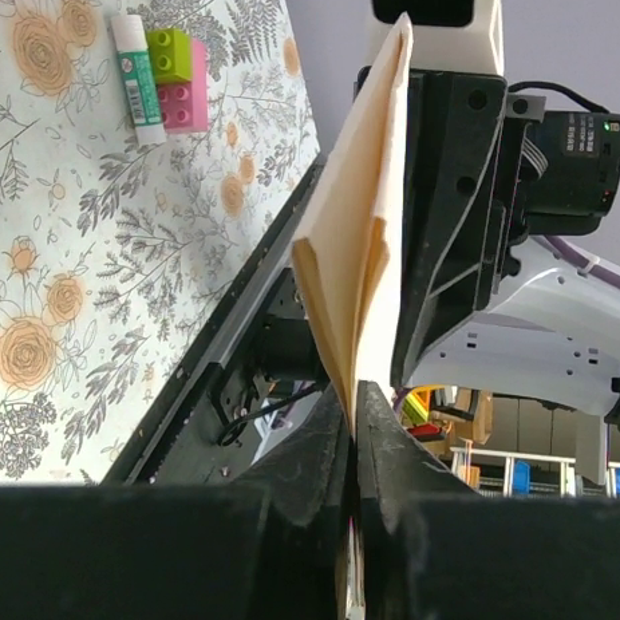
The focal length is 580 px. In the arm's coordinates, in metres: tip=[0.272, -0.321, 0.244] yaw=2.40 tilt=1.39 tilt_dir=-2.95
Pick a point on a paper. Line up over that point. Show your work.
Paper: at (352, 304)
Spot straight below the gripper: left of the picture
Offset right in the picture ≈ -0.038 m, after correcting for the viewing angle (in raw pixels, the point is right of the landing spot)
Offset up in the picture ≈ 0.019 m
Picture right, in the arm's axes = (cos(yaw), sin(yaw)) = (cos(2.40), sin(2.40)) = (-0.737, 0.675)
Picture up, in the arm's axes = (-sin(yaw), cos(yaw)) = (-0.675, -0.737)
Move = offset right × picture right + offset up × picture up = -0.038 × (-0.737, 0.675) + 0.019 × (-0.675, -0.737) = (0.015, -0.040) m
New position = tip + move = (0.272, -0.321) + (0.015, -0.040) = (0.287, -0.361) m
Distance to move = √(0.015² + (-0.040)²) = 0.043 m
Lined up to begin with (within 0.02 m)? 0.043 ≥ 0.02, so no
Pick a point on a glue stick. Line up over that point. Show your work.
Glue stick: at (127, 30)
Spot straight below the gripper: left of the picture
Offset right in the picture ≈ 0.162 m
Offset up in the picture ≈ 0.217 m
Picture right, in the arm's axes = (cos(yaw), sin(yaw)) = (cos(2.40), sin(2.40)) = (-0.737, 0.675)
Picture up, in the arm's axes = (-sin(yaw), cos(yaw)) = (-0.675, -0.737)
Move = offset right × picture right + offset up × picture up = 0.162 × (-0.737, 0.675) + 0.217 × (-0.675, -0.737) = (-0.266, -0.051) m
New position = tip + move = (0.272, -0.321) + (-0.266, -0.051) = (0.006, -0.372) m
Distance to move = √((-0.266)² + (-0.051)²) = 0.271 m
Lined up to begin with (within 0.02 m)? 0.271 ≥ 0.02, so no
